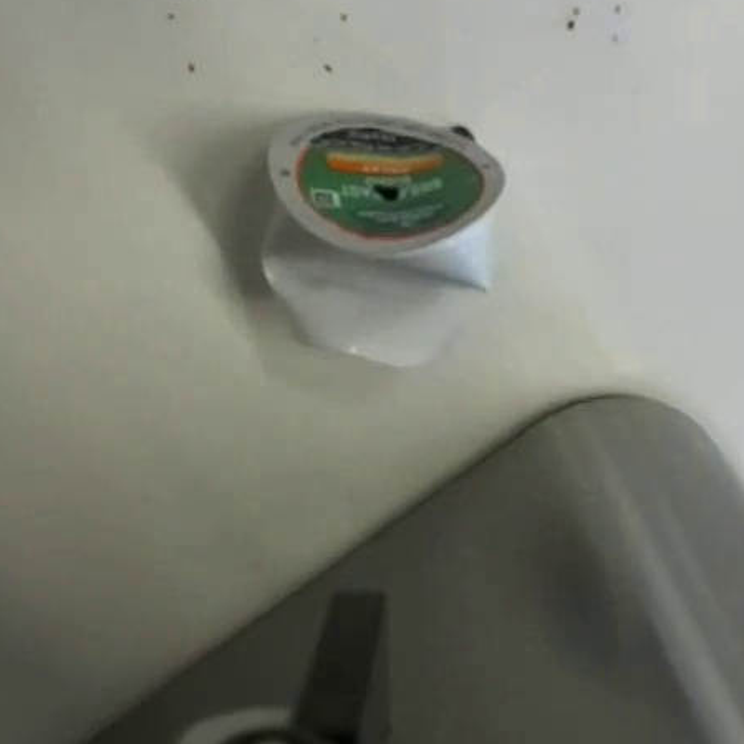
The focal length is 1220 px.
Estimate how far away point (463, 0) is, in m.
0.27
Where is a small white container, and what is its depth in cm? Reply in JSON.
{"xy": [386, 184], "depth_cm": 25.9}
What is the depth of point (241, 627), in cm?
34.2
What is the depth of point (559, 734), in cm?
24.0
